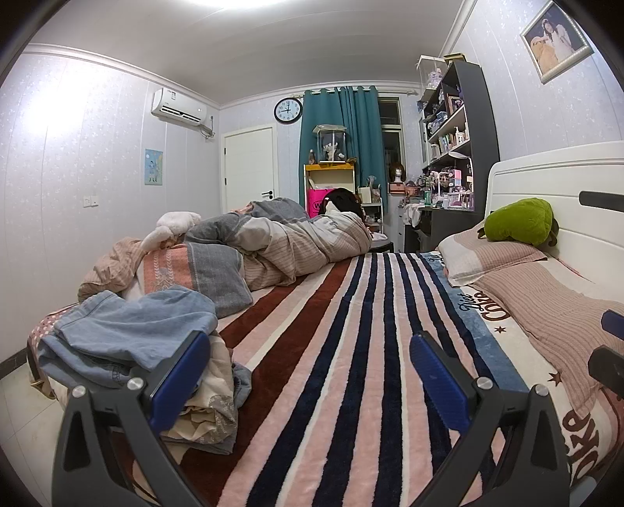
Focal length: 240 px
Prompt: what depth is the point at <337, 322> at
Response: Approximately 63.1 centimetres.

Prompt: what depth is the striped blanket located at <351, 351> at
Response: Approximately 49.3 centimetres.

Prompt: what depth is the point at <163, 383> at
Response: Approximately 7.0 centimetres.

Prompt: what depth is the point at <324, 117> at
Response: Approximately 280.8 centimetres.

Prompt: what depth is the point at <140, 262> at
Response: Approximately 61.4 centimetres.

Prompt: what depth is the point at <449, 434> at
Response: Approximately 23.6 centimetres.

